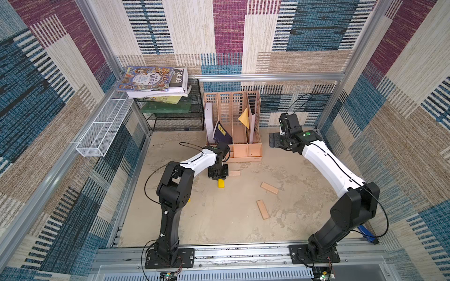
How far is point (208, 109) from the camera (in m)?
1.039
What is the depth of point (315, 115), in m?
1.205
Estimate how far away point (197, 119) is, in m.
1.028
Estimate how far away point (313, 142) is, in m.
0.569
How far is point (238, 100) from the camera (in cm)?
110.7
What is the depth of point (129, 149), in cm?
103.9
